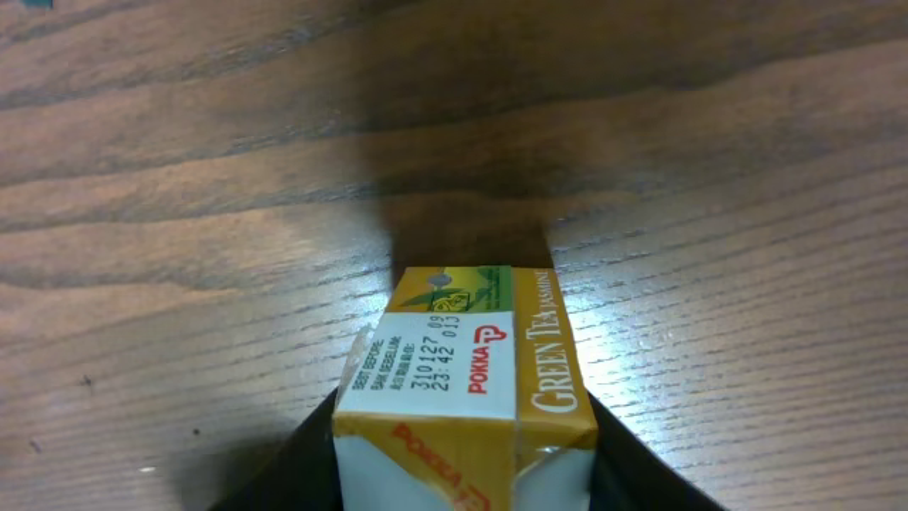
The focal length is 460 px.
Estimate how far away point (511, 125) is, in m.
0.103
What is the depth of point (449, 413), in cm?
6.7
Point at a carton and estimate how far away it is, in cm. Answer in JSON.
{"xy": [464, 425], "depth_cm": 6.6}
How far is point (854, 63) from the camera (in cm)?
9.2
